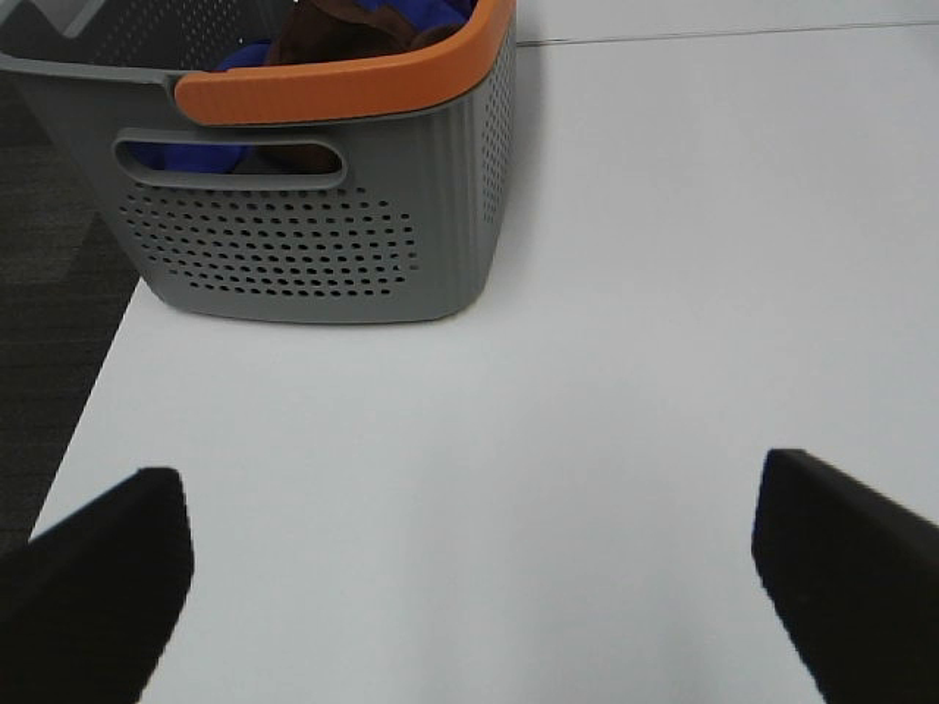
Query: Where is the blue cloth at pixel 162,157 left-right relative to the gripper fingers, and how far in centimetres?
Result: left 19.5 centimetres
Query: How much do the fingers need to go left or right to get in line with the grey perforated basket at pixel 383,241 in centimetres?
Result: left 4.3 centimetres
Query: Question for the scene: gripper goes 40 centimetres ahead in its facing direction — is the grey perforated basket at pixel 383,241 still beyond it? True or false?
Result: false
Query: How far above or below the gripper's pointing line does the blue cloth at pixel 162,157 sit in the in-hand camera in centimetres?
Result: up 0.2 centimetres
